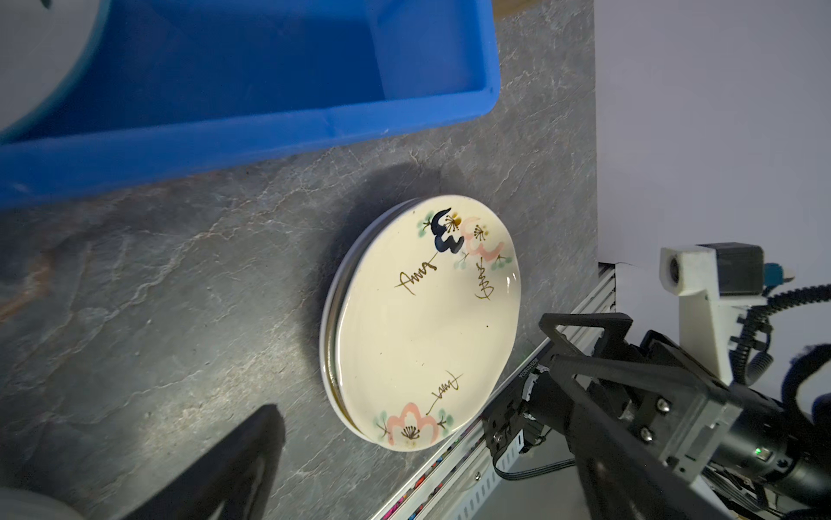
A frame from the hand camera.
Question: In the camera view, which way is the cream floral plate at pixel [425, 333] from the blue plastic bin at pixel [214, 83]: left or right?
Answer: right

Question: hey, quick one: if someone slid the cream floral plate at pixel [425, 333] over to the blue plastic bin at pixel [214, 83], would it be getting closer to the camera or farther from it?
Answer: closer

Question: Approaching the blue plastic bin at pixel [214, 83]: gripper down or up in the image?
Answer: up

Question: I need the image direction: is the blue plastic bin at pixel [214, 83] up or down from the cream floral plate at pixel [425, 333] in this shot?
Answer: up

